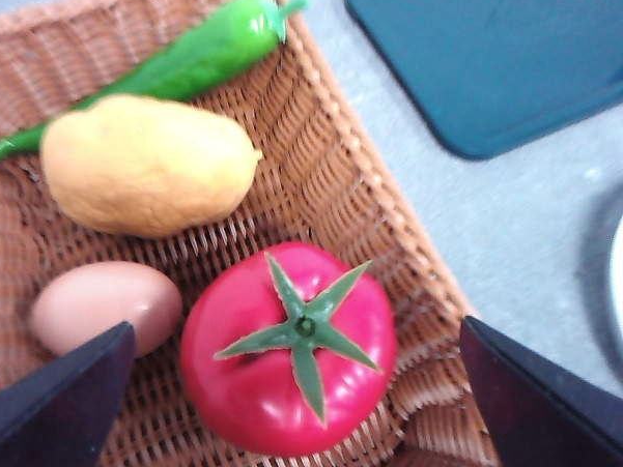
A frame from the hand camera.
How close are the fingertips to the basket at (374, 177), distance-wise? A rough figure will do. The distance separating the basket at (374, 177) from the fingertips is 10 cm.
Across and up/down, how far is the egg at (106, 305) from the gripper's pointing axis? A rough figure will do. The sideways and vertical offset from the gripper's axis to the egg at (106, 305) is 8 cm left and 3 cm down.
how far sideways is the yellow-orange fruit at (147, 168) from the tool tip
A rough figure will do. Laterally, the yellow-orange fruit at (147, 168) lies away from the gripper tips by 7 cm left.
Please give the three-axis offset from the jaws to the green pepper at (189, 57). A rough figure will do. Getting the fingertips onto the green pepper at (189, 57) requires moving 6 cm left, 6 cm up and 15 cm forward.
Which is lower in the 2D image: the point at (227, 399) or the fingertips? In the 2D image, the point at (227, 399) appears lower than the fingertips.
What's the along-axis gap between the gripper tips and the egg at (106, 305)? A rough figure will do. To be level with the egg at (106, 305), the gripper must still advance 6 cm.
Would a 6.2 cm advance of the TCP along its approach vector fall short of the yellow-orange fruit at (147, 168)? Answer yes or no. yes
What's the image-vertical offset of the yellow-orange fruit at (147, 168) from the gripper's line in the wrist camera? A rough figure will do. To bring the jaws onto the yellow-orange fruit at (147, 168) vertically in the wrist view, the gripper should travel 2 cm up.
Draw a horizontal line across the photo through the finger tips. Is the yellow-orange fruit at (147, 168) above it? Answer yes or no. Yes.
